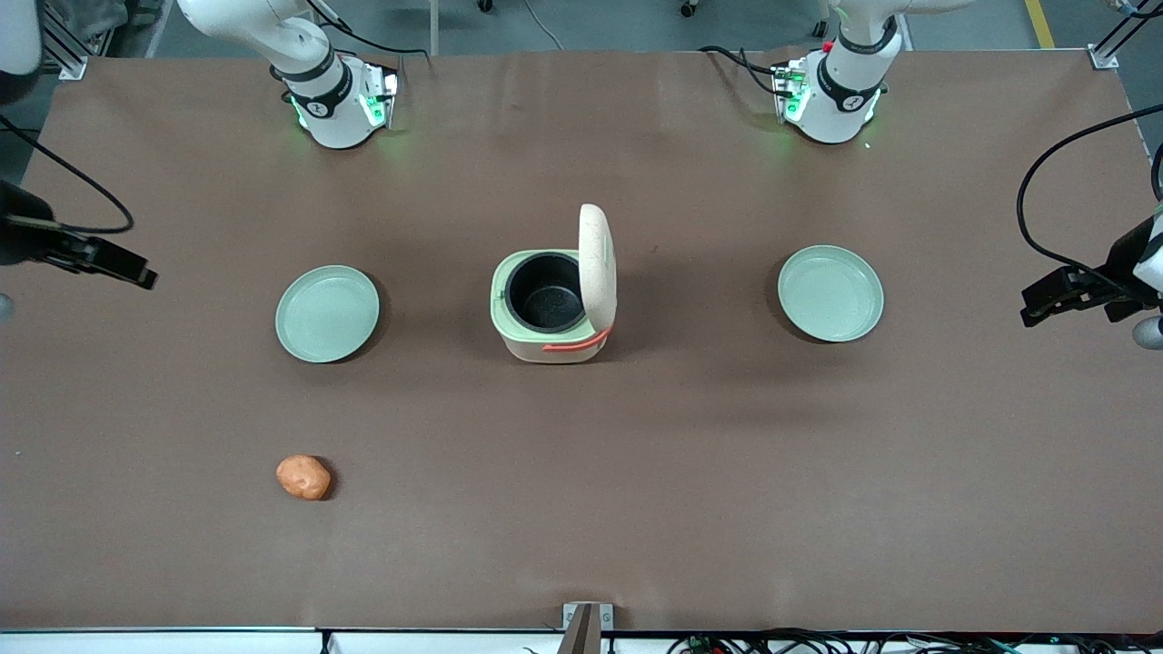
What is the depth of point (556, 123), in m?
1.297
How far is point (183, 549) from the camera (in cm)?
101.4
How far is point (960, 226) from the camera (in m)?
1.203
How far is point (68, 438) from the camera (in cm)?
108.3
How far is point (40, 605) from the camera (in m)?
0.984
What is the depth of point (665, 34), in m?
2.445
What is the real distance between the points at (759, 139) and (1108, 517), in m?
0.925
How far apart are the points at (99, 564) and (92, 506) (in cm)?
10.1
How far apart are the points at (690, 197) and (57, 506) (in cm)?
129.1
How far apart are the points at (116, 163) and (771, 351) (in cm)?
142.8
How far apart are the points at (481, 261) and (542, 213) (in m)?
0.162
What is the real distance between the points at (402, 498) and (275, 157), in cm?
78.4
